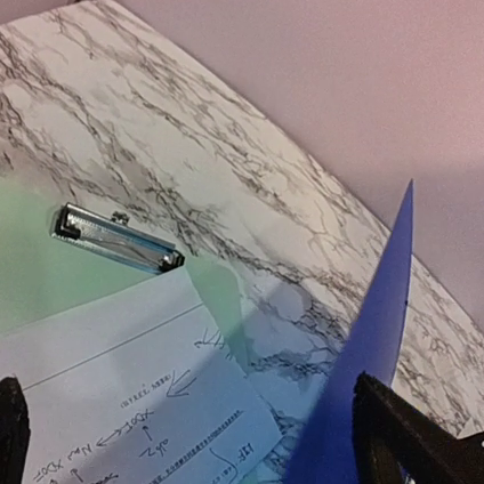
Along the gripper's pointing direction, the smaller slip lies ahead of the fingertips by seventy-three millimetres.
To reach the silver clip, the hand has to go left.
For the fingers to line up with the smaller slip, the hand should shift forty-three millimetres left.
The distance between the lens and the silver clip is two hundred seventy-one millimetres.
